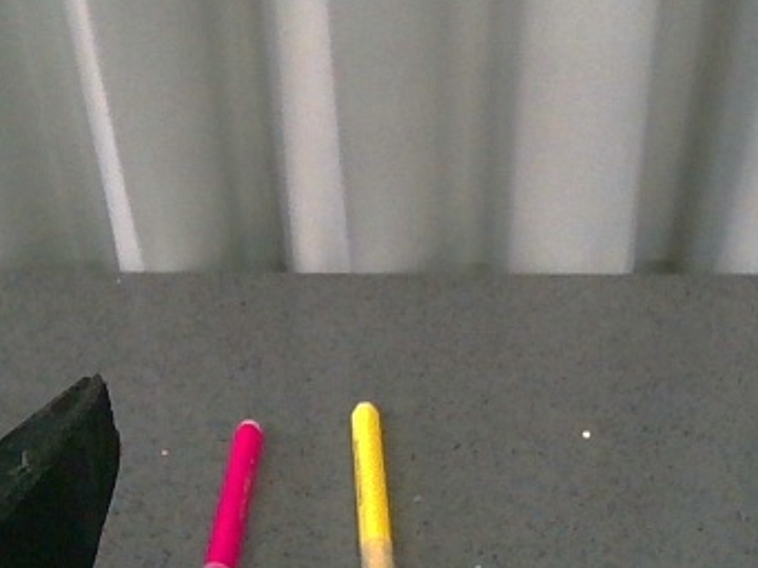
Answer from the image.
1. Determine the left-right offset of the pink pen at 224,515 from the fingertips.
[A] right 3.6 inches
[B] left 3.6 inches
[B]
2. Along the tool's pointing axis, how far past the tip is the pink pen at 224,515?
[A] 9.1 inches
[B] 5.1 inches
[C] 2.9 inches
[A]
3. In the camera on the hand, the pink pen at 224,515 is how much up or down from the gripper center line?
[A] down 11.2 inches
[B] up 11.2 inches
[A]
